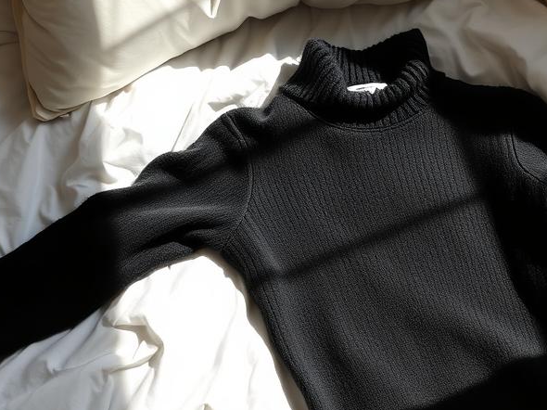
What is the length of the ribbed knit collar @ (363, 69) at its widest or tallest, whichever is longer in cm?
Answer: 21 cm
